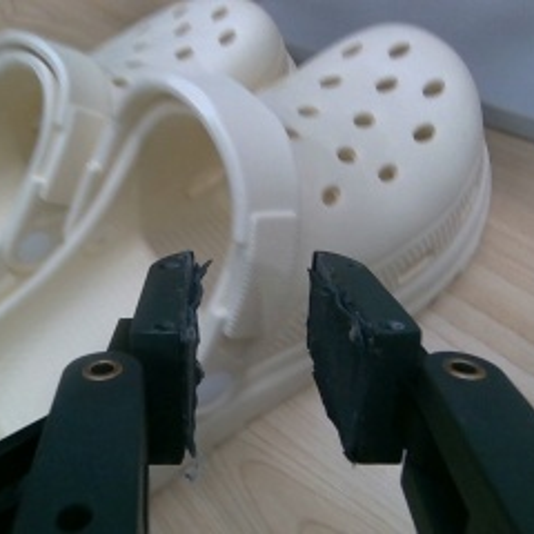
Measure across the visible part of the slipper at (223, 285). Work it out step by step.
Physical span ≈ 11.8 cm
Opposite edges: (118, 126), (292, 390)
Apparent span = √((292 - 118)² + (390 - 126)²) = 316 px
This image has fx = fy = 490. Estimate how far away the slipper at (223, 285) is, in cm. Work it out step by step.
Distance = focal length × physical span / apparent span = 490 × 11.8 / 316 = 18.3 cm
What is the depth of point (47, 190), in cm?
17.9
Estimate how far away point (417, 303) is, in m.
0.197
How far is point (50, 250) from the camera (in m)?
0.198
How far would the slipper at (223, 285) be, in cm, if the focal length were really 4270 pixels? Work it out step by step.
Distance = focal length × physical span / apparent span = 4270 × 11.8 / 316 = 159.4 cm
